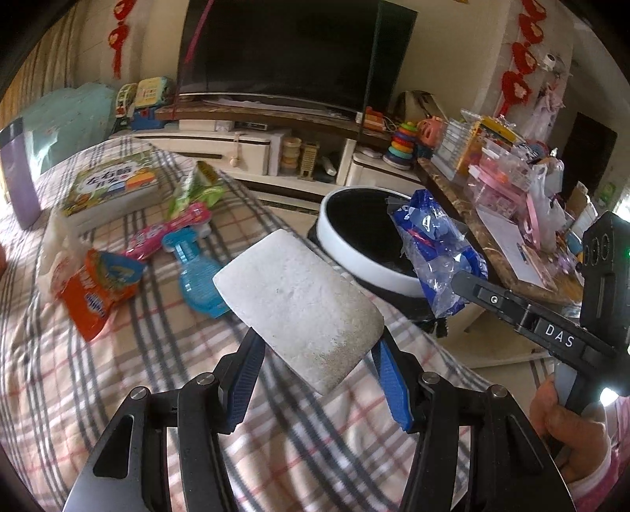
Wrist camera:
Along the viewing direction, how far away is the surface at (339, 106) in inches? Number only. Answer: 41.0
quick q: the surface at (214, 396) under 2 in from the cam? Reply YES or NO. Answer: NO.
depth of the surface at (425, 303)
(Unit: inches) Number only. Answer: 9.2
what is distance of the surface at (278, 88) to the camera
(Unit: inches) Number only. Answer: 39.0
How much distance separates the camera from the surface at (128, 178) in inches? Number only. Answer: 10.1
